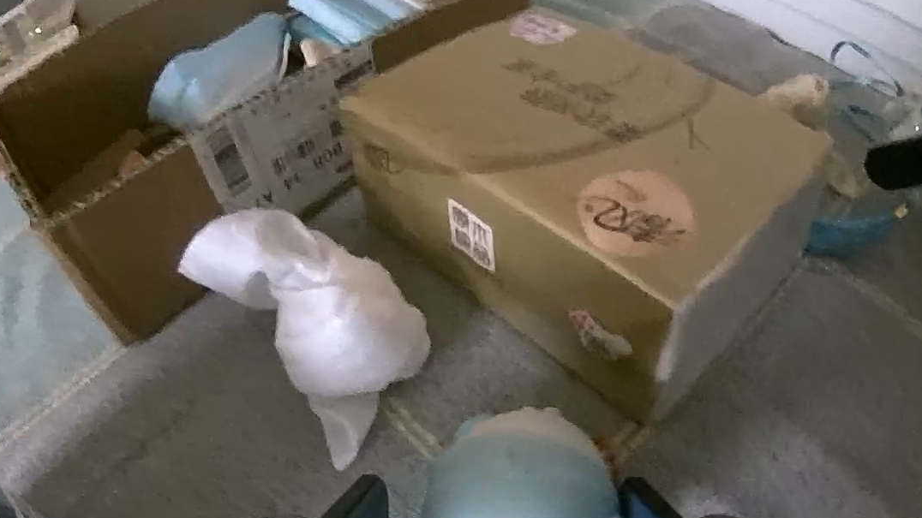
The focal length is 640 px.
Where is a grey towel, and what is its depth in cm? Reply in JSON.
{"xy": [895, 415], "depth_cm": 18.2}
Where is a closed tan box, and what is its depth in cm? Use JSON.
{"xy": [595, 193], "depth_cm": 15.8}
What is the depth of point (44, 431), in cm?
19.3
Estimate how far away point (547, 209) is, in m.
0.157
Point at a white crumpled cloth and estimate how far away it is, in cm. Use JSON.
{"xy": [330, 312], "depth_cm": 17.4}
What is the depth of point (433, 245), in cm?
20.8
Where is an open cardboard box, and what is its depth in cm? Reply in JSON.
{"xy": [107, 244], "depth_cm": 17.7}
